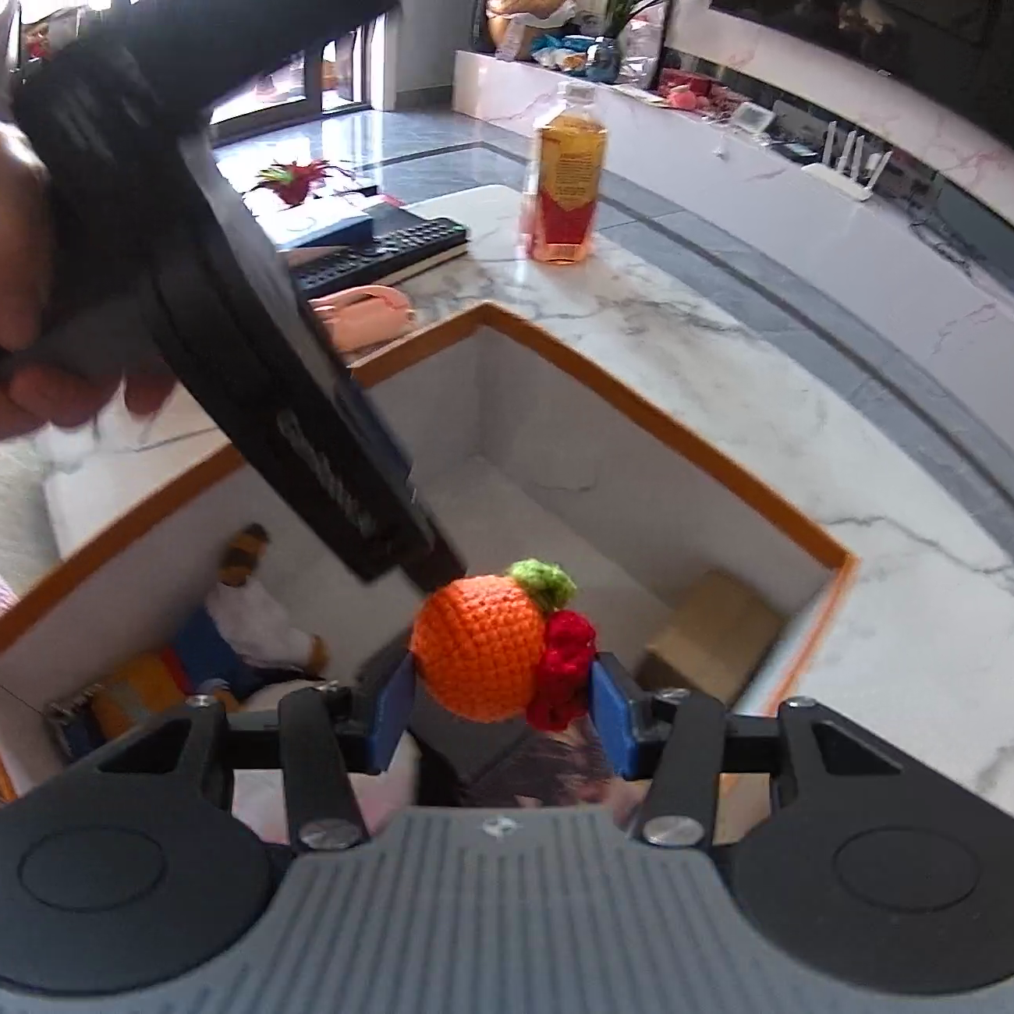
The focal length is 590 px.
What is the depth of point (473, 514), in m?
0.351
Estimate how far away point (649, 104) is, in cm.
148.0
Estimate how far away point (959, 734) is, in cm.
28.6
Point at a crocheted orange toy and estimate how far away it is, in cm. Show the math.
Pixel: (498, 649)
Opposite edges: (413, 629), (595, 651)
Size in pixels = √((595 - 413)² + (651 - 629)²) = 183 px
True size ≈ 4.1 cm
Depth = focal length × true size / size in pixels = 590 × 4.1 / 183 = 13.2 cm
